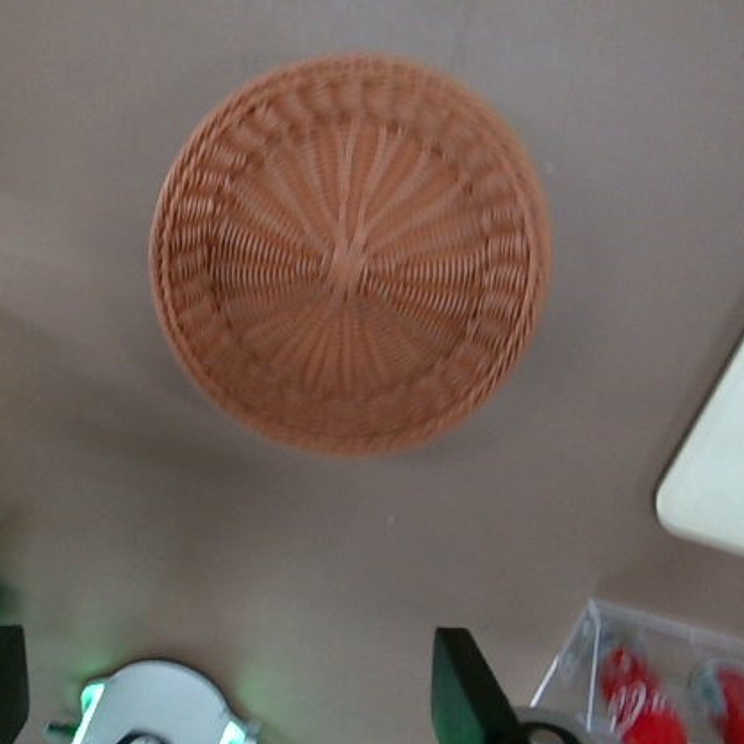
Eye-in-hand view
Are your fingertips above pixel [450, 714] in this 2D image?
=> Yes.
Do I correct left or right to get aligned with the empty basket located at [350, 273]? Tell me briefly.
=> From what I can see, right.
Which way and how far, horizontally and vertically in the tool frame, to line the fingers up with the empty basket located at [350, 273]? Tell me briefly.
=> Shift 65mm right and 99mm up.
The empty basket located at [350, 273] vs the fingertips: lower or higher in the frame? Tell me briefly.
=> The empty basket located at [350, 273] is higher in the frame.
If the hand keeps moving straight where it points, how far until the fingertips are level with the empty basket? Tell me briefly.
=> Roughly 410mm ahead of the tips.
